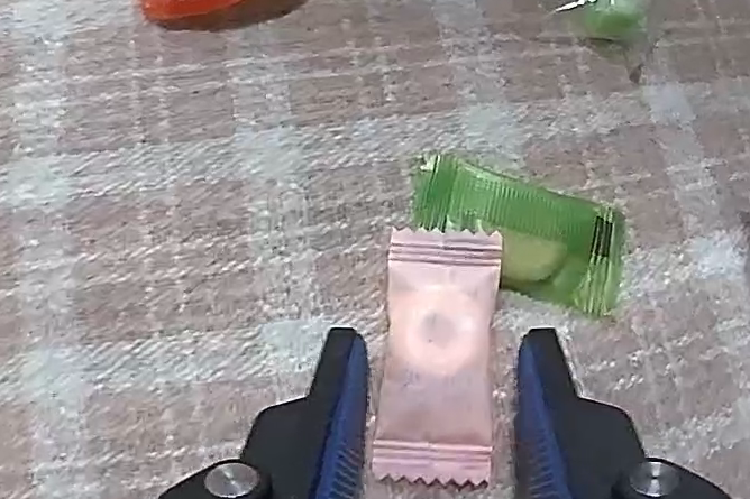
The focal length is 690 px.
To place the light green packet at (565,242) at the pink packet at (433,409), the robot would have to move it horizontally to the left in the image.
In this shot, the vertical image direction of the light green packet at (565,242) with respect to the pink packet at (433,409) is up.
